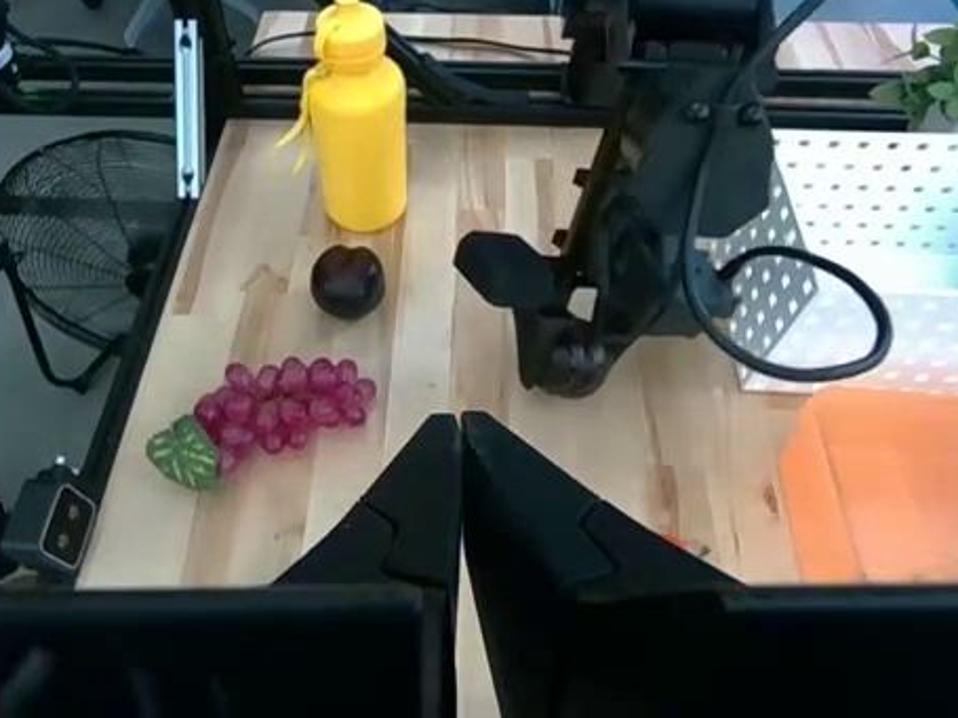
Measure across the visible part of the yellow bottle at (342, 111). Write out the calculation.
Real span ~ 8.0 cm
Opposite edges: (299, 113), (404, 110)
Span in pixels = sqrt((404 - 299)**2 + (113 - 110)**2) = 105 px
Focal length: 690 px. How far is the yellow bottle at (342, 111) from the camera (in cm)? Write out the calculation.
Depth = focal length * real span / span in pixels = 690 * 8.0 / 105 = 52.6 cm
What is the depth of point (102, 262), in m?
1.266
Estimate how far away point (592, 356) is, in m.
0.445
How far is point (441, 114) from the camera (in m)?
0.664
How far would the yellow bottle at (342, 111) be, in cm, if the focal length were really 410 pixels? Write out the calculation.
Depth = focal length * real span / span in pixels = 410 * 8.0 / 105 = 31.2 cm
